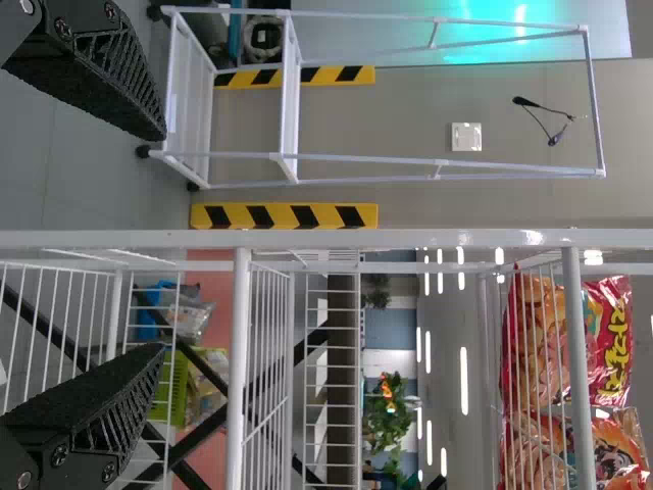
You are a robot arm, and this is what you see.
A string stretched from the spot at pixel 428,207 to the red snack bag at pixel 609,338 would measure 1.14 m.
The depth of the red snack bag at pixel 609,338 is 0.56 m.
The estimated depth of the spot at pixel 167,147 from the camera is 1.44 m.
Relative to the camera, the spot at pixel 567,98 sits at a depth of 1.68 m.
